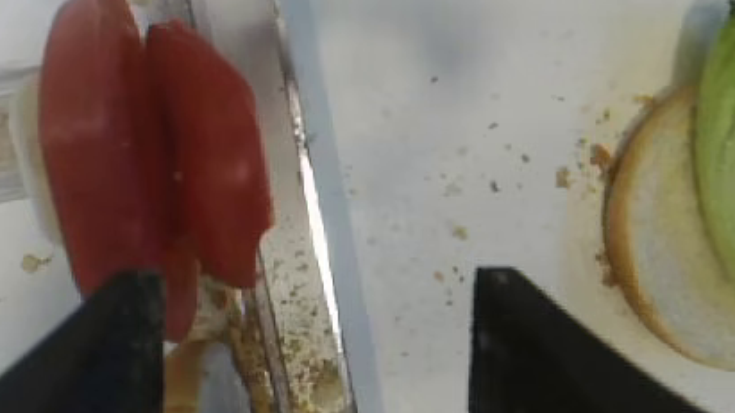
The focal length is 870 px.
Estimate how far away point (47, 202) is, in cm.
18.2
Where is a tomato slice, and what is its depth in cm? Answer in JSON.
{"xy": [204, 95], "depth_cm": 17.1}
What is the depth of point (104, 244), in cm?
17.9
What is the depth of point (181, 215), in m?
0.192
